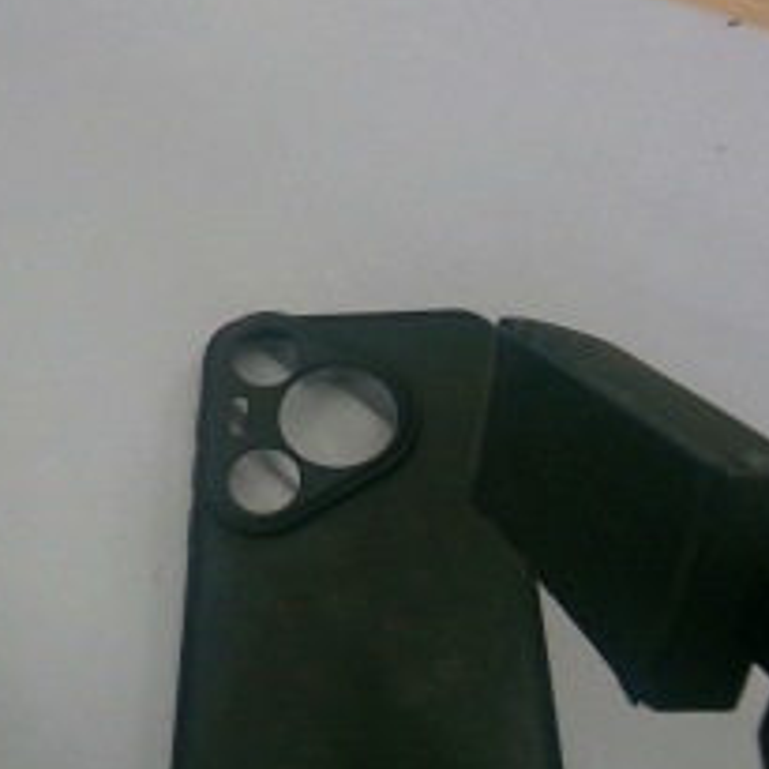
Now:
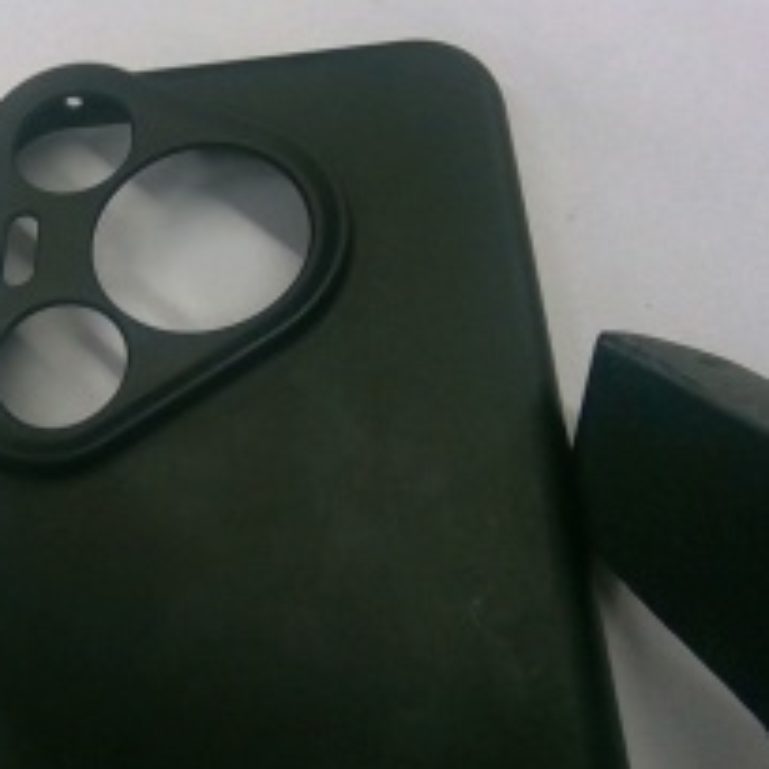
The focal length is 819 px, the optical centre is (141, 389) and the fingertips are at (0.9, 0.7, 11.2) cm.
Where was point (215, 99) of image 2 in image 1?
[344, 336]
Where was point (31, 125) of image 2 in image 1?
[240, 345]
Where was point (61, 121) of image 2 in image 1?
[258, 344]
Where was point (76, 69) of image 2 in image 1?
[265, 314]
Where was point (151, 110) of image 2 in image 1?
[309, 340]
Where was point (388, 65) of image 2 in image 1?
[441, 324]
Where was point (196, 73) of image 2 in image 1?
[333, 320]
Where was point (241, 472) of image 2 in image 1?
[362, 542]
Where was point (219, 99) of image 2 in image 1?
[346, 336]
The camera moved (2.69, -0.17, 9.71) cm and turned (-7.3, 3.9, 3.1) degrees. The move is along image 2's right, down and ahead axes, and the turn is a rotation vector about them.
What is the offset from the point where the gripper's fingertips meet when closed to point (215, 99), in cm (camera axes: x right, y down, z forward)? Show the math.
Same point in image 1: (344, 336)
Lens distortion: small
Without the rotation = (344, 336) rotated by (7.3, -3.9, -3.1) degrees = (283, 222)
Shift in y = 222 - 99 = 123 px
Pixels from centre = 222 - 389 = -167 px
Depth = (focal length * move down - pixels from centre * move ahead) / shift = (819 * (-0.17) - (-167) * 9.71) / 123 = (-139.23 - (-1621.57)) / 123 = 1482.34 / 123 = 12.1 cm
Right of the camera = (x - centre x) * depth / focal length = (215 - 141) * 12.1 / 819 = 1.1 cm
Down from the camera = (y - centre y) * depth / focal length = (99 - 389) * 12.1 / 819 = -4.3 cm
Offset = (right, down, depth) - fingertips = (1.1, -4.3, 12.1) - (0.9, 0.7, 11.2) = (0.2, -5.0, 0.9) cm
Between the fingers? no
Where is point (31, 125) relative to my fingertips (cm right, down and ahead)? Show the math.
Same point in image 1: (240, 345)
Lens distortion: small
Without the rotation = (240, 345) rotated by (7.3, -3.9, -3.1) degrees = (179, 236)
Shift in x = 179 - 31 = 148 px
Pixels from centre = 179 - 141 = 38 px
Depth = (focal length * move right - pixels from centre * move ahead) / shift = (819 * 2.69 - 38 * 9.71) / 148 = (2203.11 - 368.98) / 148 = 1834.13 / 148 = 12.4 cm
Right of the camera = (x - centre x) * depth / focal length = (31 - 141) * 12.4 / 819 = -1.7 cm
Down from the camera = (y - centre y) * depth / focal length = (125 - 389) * 12.4 / 819 = -4.0 cm
Offset = (right, down, depth) - fingertips = (-1.7, -4.0, 12.4) - (0.9, 0.7, 11.2) = (-2.6, -4.7, 1.2) cm
Between the fingers? no
